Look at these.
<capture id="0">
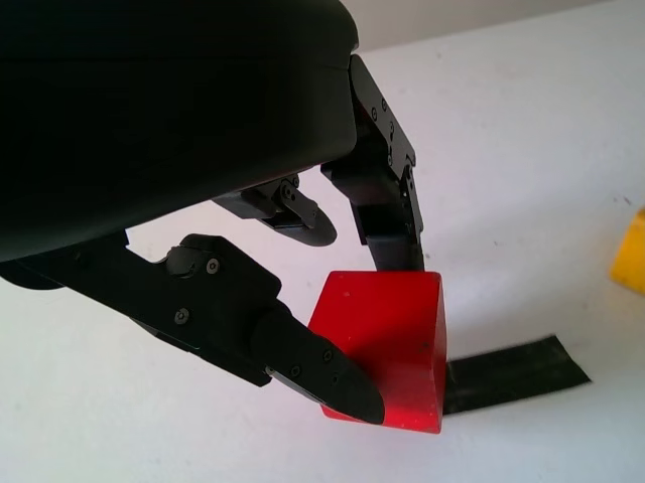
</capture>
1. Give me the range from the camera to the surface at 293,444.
192 millimetres.
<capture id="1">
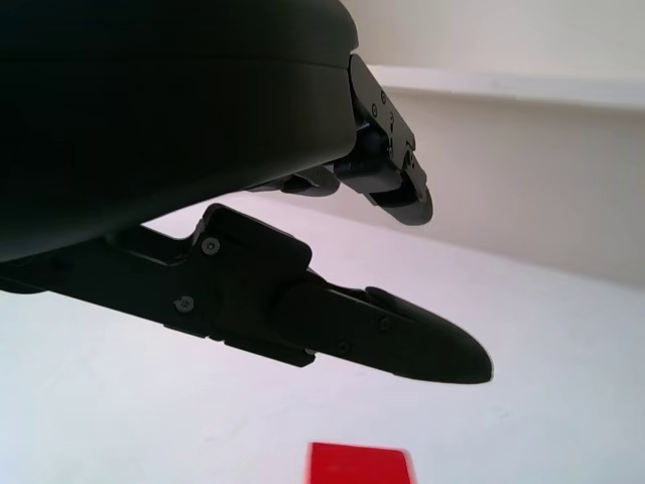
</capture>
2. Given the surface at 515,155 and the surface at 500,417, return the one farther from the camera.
The surface at 515,155.
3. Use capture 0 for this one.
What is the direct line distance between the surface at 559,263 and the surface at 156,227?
305 millimetres.
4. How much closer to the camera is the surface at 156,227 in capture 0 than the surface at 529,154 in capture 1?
104 millimetres.
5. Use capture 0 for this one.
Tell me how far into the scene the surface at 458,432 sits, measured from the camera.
179 millimetres.
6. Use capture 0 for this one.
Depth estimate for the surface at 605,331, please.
196 millimetres.
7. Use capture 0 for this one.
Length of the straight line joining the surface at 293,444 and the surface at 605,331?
165 millimetres.
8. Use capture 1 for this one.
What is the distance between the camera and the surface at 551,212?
462 millimetres.
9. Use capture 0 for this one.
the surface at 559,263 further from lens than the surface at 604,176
No.
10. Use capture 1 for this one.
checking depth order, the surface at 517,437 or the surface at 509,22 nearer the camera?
The surface at 517,437.
